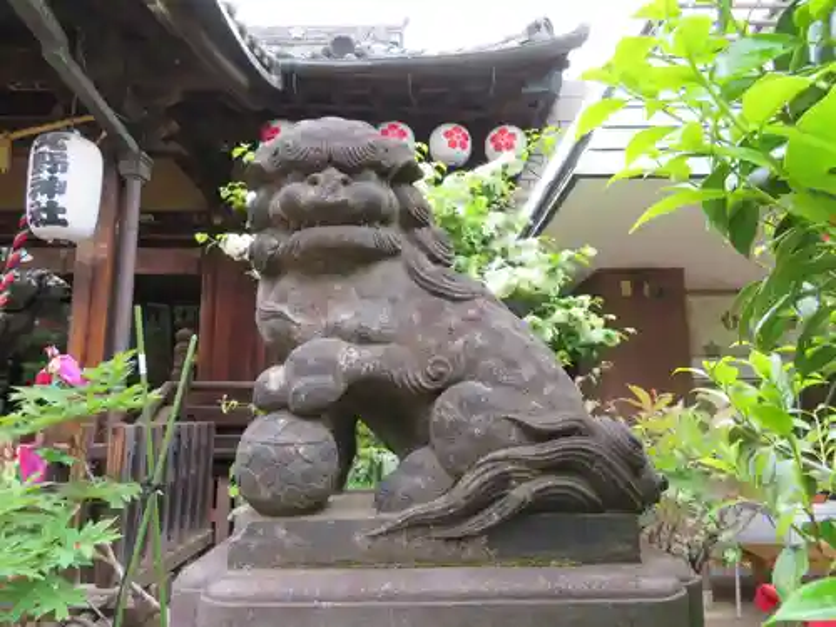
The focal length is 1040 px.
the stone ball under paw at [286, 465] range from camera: 2.08 m.
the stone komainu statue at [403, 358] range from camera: 2.19 m.
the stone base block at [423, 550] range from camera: 2.06 m.
